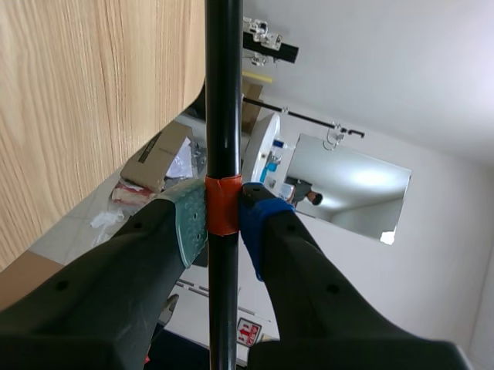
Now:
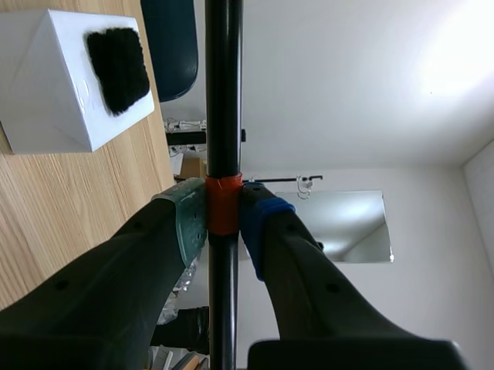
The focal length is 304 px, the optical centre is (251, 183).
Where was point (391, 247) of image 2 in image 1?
[396, 228]
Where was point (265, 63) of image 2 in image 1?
out of view
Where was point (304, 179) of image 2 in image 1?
[343, 130]
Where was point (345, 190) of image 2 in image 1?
[374, 156]
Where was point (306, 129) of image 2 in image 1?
[366, 74]
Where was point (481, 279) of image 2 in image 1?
[469, 291]
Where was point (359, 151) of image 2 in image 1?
[409, 120]
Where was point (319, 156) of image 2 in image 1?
[364, 111]
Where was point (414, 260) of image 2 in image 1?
[413, 251]
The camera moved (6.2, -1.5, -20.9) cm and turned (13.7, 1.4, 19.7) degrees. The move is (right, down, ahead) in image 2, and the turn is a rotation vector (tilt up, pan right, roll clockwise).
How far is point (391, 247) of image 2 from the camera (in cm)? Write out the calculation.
Same point in image 1: (396, 228)
Lens distortion: small
Without the rotation = (396, 228) rotated by (-13.7, -1.4, -19.7) degrees = (413, 250)
Disparity in x = 413 - 391 = 22 px
Pixels from centre = 413 - 251 = 162 px
Depth = (focal length * move right - pixels from centre * move ahead) / disparity = (304 * 6.2 - 162 * (-20.9)) / 22 = (1884.8 - (-3385.8)) / 22 = 5270.6 / 22 = 239.6 cm
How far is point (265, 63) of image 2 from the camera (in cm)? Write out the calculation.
Same point in image 1: out of view, so can't triangulate
Depth by eye ≈ 157.8 cm
